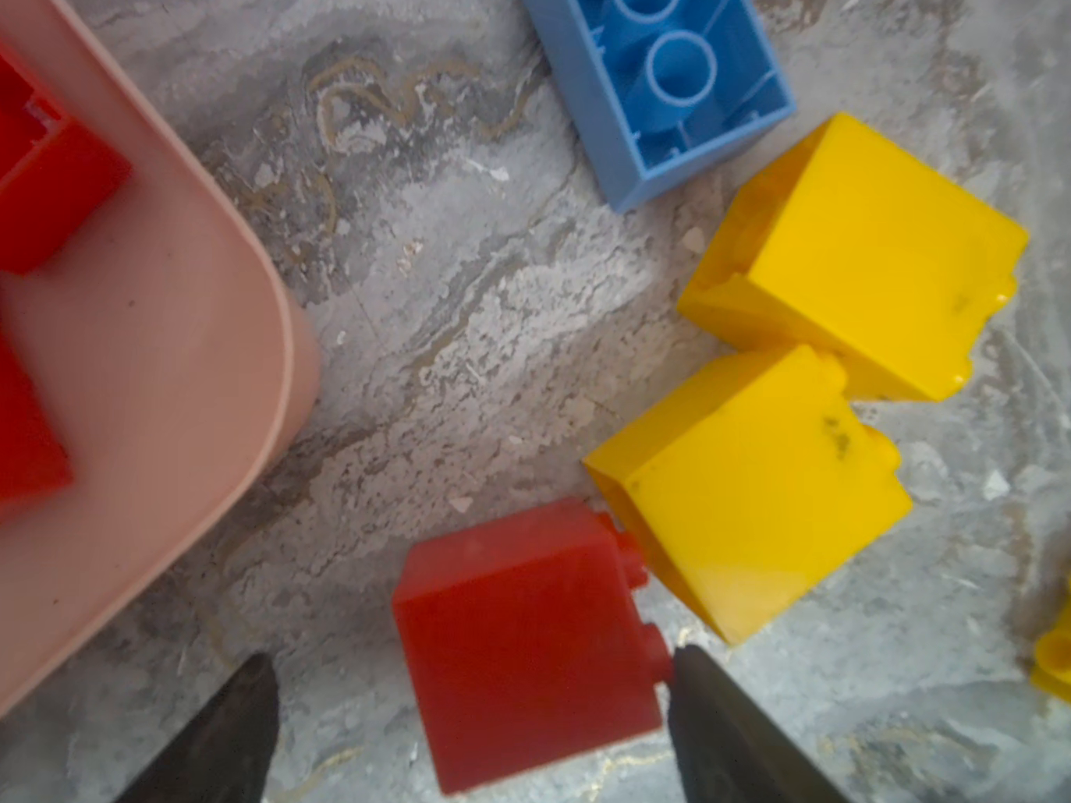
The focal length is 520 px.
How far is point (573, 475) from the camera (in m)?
0.118
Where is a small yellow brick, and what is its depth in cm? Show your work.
Pixel: (859, 260)
Endpoints: (819, 348), (920, 162)
Size in the image = sqrt((920 - 819)^2 + (348 - 162)^2) = 212 px
Physical size ≈ 3.4 cm
Distance from the camera = focal length * physical size / size in the image = 520 * 3.4 / 212 = 8.3 cm
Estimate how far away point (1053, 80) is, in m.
0.121
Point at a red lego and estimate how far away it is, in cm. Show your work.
Pixel: (537, 663)
Endpoints: (411, 676), (635, 607)
Size in the image = sqrt((635 - 411)^2 + (676 - 607)^2) = 234 px
Physical size ≈ 3.8 cm
Distance from the camera = focal length * physical size / size in the image = 520 * 3.8 / 234 = 8.4 cm
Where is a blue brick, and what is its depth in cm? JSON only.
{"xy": [641, 22], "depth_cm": 9.8}
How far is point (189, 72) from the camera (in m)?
0.118
